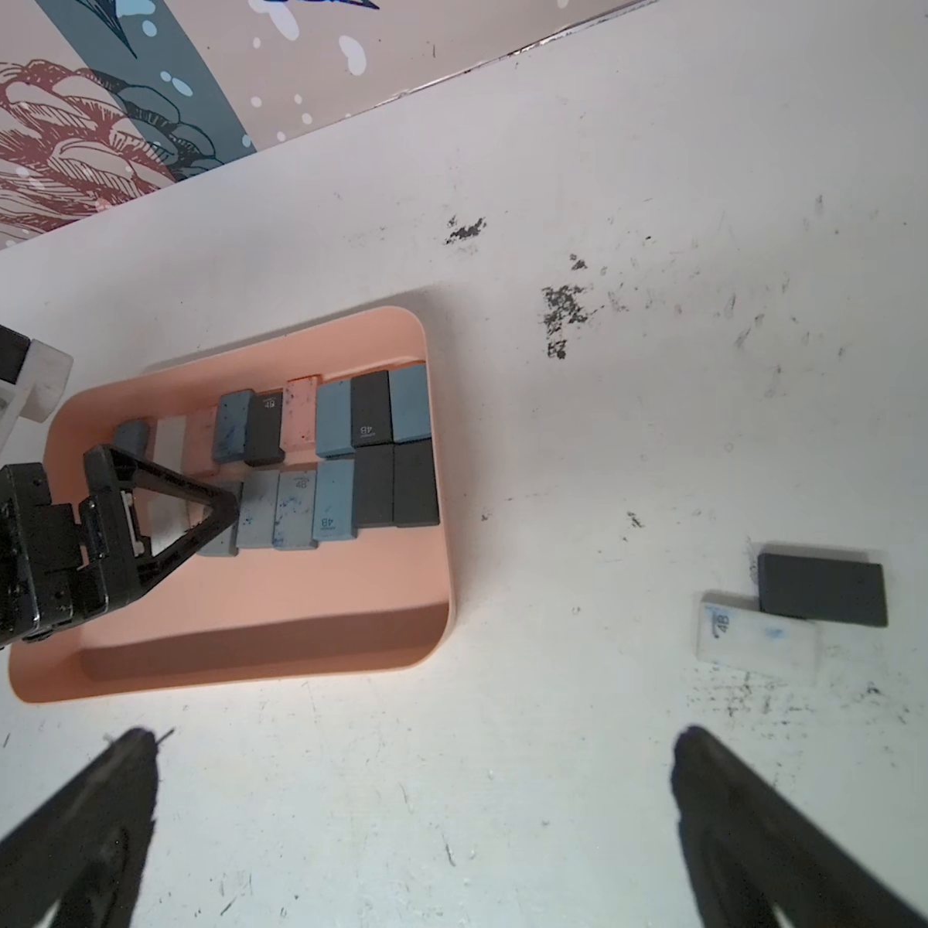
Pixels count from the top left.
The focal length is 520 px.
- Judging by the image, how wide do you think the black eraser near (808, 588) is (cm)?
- 2.5 centimeters
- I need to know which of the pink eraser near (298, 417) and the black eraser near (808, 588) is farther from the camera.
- The pink eraser
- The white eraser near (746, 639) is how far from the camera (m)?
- 0.230 meters
